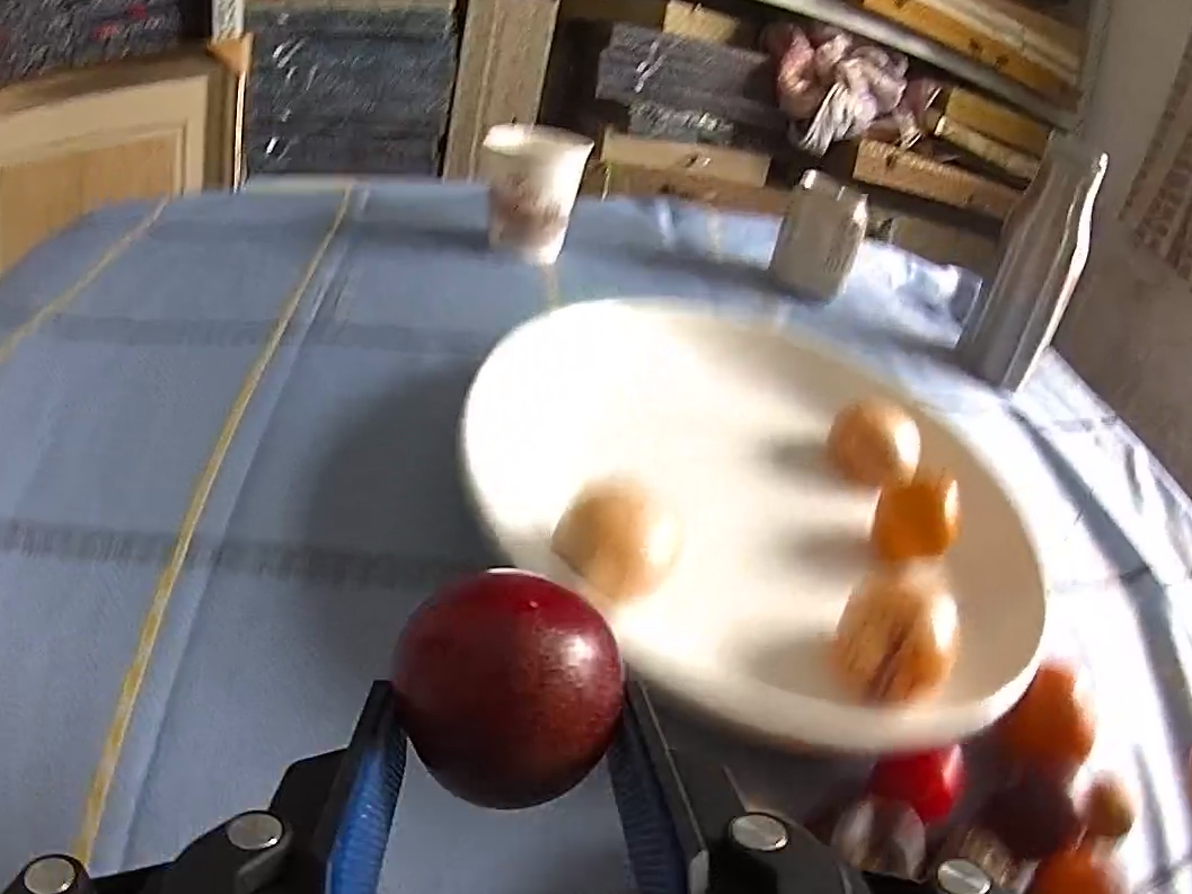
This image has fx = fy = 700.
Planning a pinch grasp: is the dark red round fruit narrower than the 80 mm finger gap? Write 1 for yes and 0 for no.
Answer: 1
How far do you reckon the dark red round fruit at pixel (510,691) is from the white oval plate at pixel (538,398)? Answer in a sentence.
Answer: From the dark red round fruit to the white oval plate it is 207 mm.
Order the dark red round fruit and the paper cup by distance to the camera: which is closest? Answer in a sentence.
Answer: When the dark red round fruit and the paper cup are compared by distance to the camera, the closer is the dark red round fruit.
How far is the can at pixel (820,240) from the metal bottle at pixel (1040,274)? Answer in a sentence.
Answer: As the crow flies, the can to the metal bottle is 180 mm.
